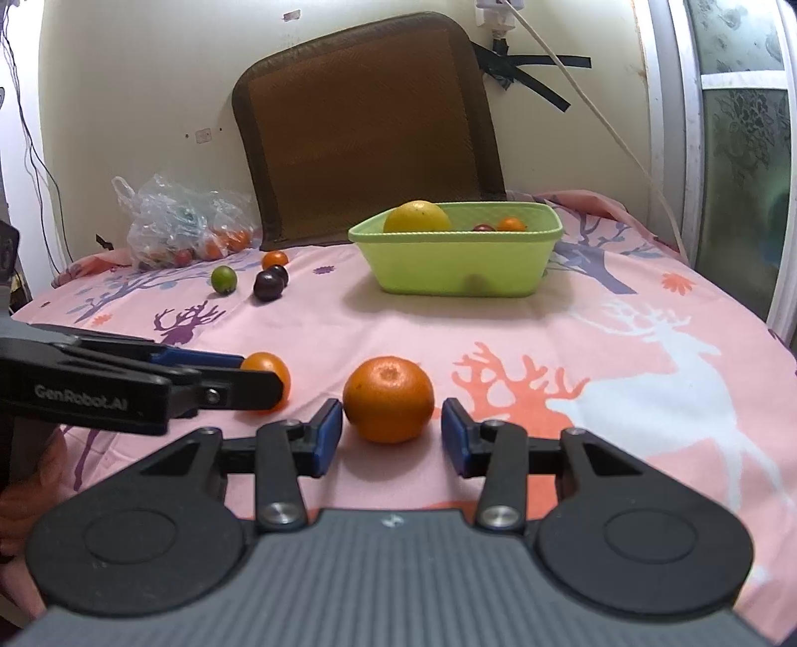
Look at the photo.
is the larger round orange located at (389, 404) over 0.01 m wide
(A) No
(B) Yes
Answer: (B) Yes
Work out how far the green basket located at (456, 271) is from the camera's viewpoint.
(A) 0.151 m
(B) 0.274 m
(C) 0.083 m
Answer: (B) 0.274 m
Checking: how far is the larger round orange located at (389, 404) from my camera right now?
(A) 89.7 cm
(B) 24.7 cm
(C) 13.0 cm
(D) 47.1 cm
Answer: (C) 13.0 cm
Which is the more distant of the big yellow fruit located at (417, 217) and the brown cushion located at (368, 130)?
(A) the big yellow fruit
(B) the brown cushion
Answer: (B) the brown cushion
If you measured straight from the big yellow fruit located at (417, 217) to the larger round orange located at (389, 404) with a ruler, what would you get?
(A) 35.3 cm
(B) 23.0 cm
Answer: (B) 23.0 cm
